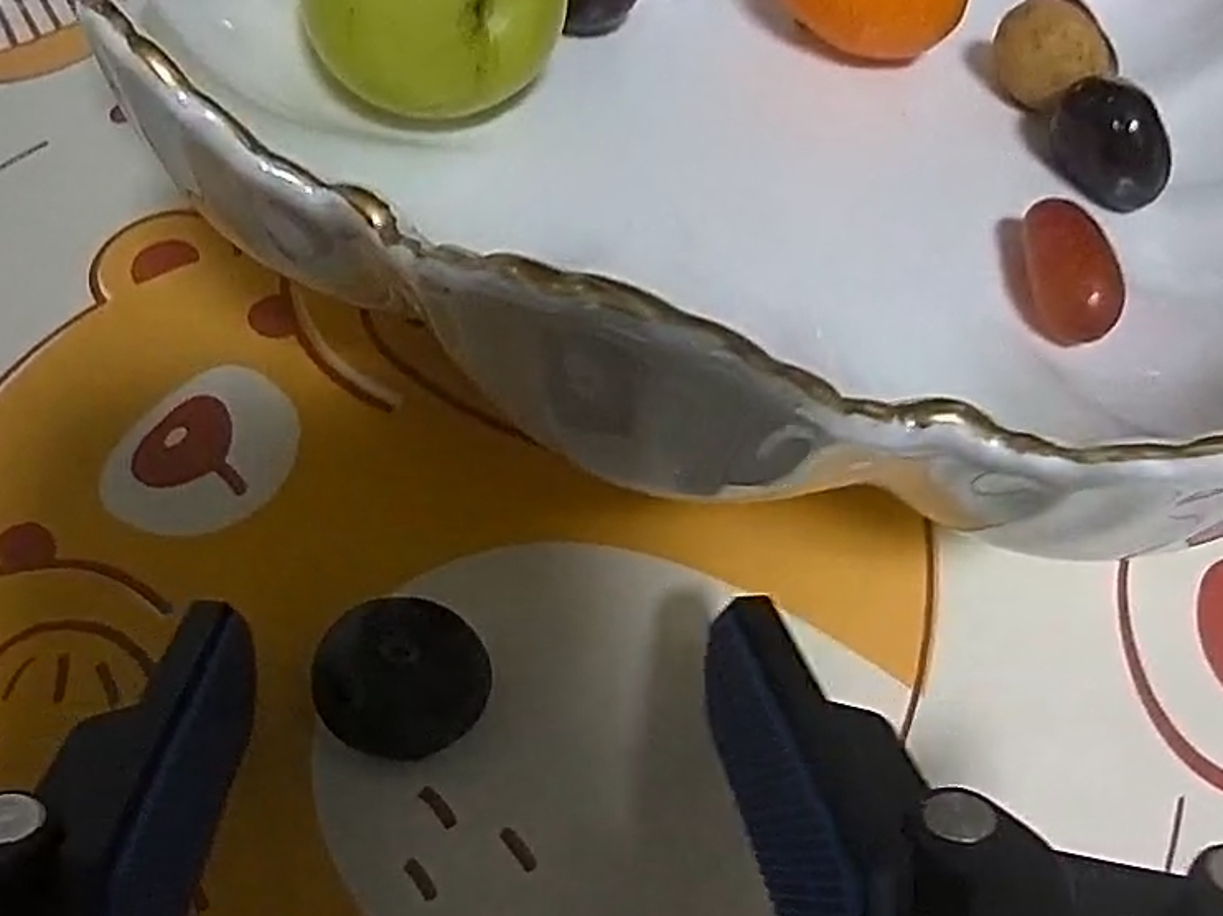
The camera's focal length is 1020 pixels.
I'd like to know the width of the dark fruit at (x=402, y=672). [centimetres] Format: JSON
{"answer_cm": 2.2}

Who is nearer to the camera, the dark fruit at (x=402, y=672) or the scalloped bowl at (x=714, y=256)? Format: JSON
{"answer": "dark fruit"}

